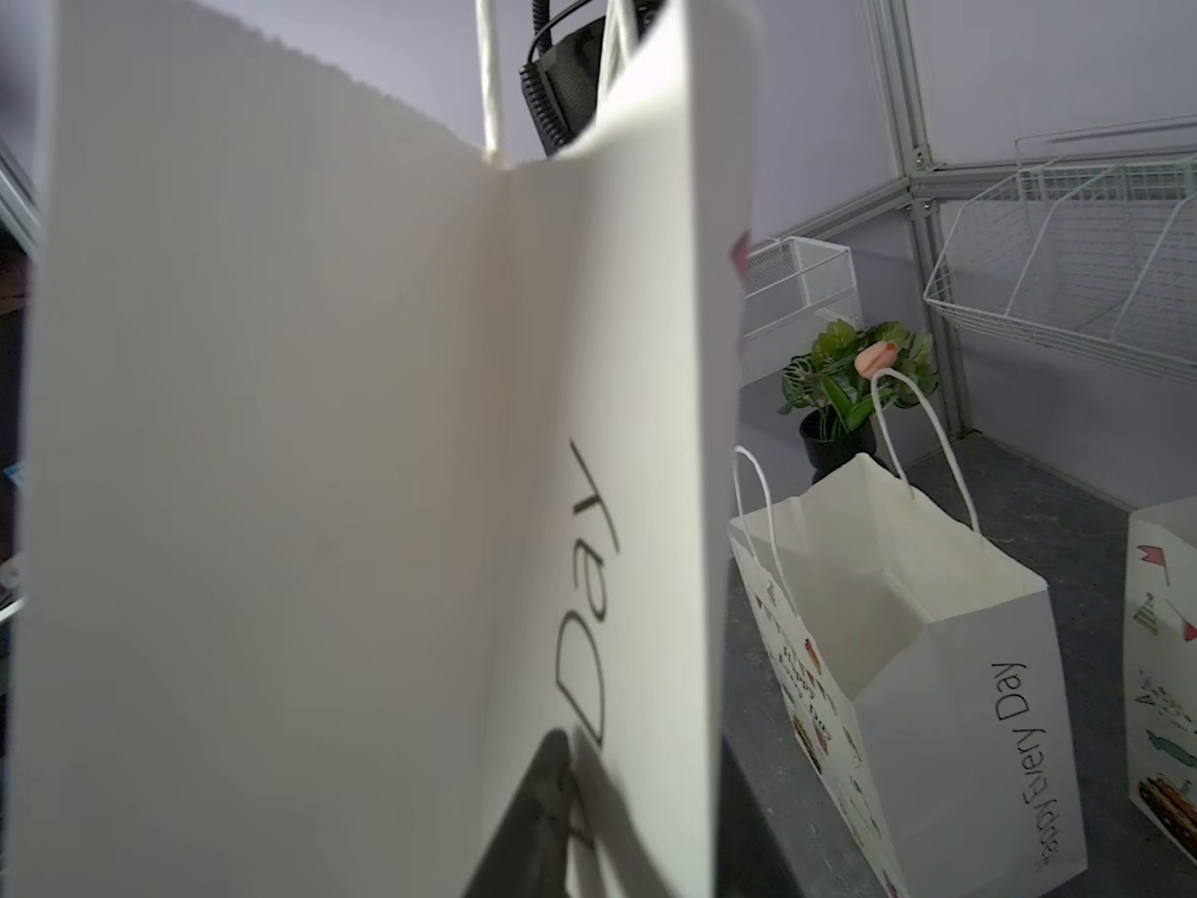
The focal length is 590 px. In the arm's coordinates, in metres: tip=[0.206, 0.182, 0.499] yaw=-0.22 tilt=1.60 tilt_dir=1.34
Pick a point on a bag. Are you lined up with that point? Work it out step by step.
Bag: pixel (985, 770)
Going straight down, the gripper lands at: (631, 769)
Gap right in the image ≈ 0.120 m
Gap up in the image ≈ 0.203 m
Image right, in the arm's axes = (cos(yaw), sin(yaw)) = (cos(-0.22), sin(-0.22)) = (0.976, -0.218)
Image up, in the arm's axes = (-sin(yaw), cos(yaw)) = (0.218, 0.976)
Move = gap right × image right + gap up × image up = 0.120 × (0.976, -0.218) + 0.203 × (0.218, 0.976) = (0.161, 0.172) m
New position = tip + move = (0.206, 0.182) + (0.161, 0.172) = (0.367, 0.354) m
Length of the move = √(0.161² + 0.172²) = 0.236 m
Lined up (within 0.02 m)? 0.236 ≥ 0.02, so no
